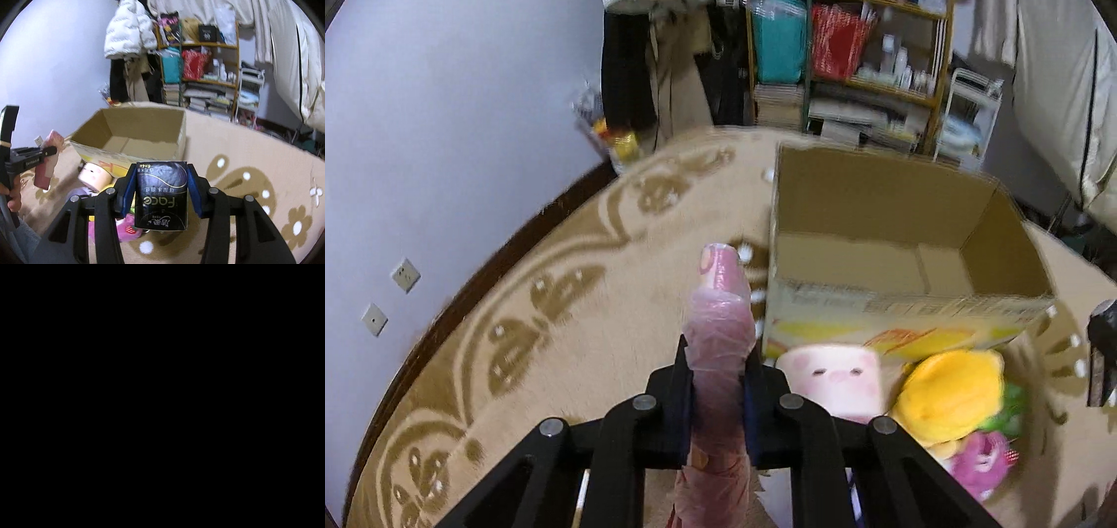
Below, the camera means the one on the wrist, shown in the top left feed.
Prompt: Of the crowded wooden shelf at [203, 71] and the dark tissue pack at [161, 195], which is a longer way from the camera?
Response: crowded wooden shelf

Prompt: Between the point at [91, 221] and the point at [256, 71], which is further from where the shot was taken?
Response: point at [256, 71]

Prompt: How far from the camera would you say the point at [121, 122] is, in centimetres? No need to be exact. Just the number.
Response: 34

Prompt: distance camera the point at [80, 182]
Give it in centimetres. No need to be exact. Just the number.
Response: 27

